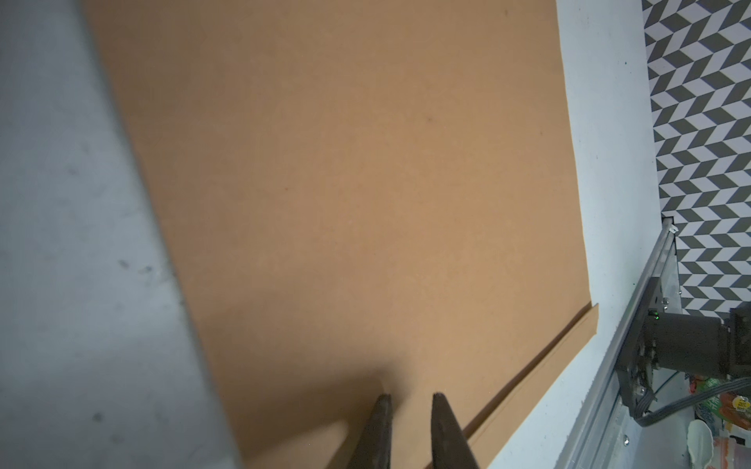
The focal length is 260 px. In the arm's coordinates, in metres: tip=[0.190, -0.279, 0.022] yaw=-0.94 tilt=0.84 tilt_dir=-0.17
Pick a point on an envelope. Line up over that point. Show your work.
Envelope: pixel (345, 183)
Going straight down, the gripper lands at: (383, 389)
Gap right in the picture: about -0.019 m
Gap up in the picture: about 0.070 m
Picture right, in the arm's axes = (cos(yaw), sin(yaw)) = (cos(-0.94), sin(-0.94)) = (0.590, -0.808)
Picture up, in the arm's axes = (-sin(yaw), cos(yaw)) = (0.808, 0.590)
Move = gap right * picture right + gap up * picture up = -0.019 * (0.590, -0.808) + 0.070 * (0.808, 0.590) = (0.045, 0.057) m
Goal = tip + move = (0.190, -0.279) + (0.045, 0.057) = (0.235, -0.222) m
Length of the move = sqrt(0.045^2 + 0.057^2) = 0.073 m
Lined up before the move (within 0.02 m)? 0.073 >= 0.02, so no
